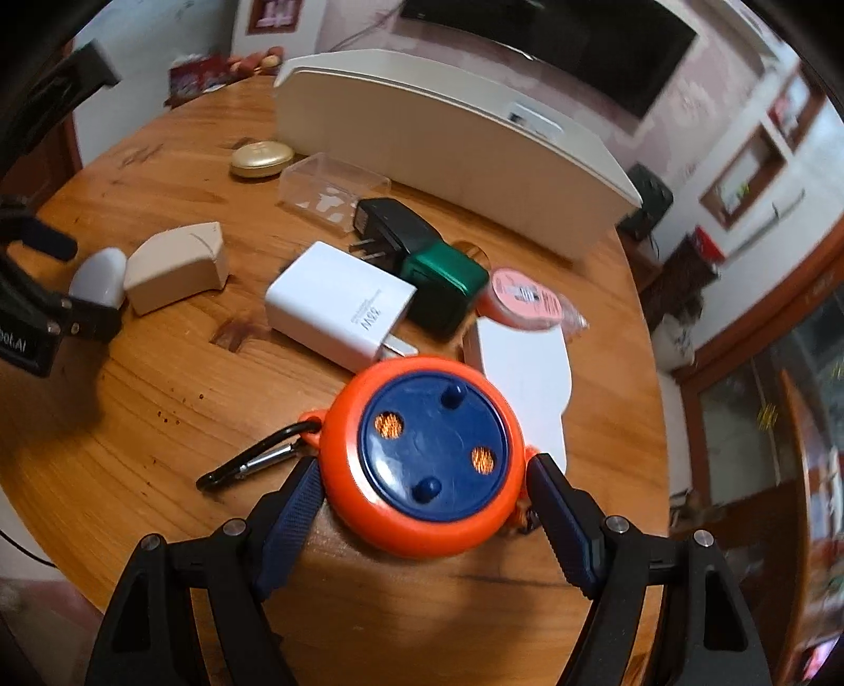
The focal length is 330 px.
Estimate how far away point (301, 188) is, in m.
0.17
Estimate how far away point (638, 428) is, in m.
0.19
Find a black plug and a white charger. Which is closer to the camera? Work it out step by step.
Black plug: at (391, 232), depth ≈ 16.4 cm
White charger: at (335, 303), depth ≈ 12.6 cm
Comparison: 12.6 < 16.4
Closer to the camera: white charger
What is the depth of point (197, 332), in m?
0.13
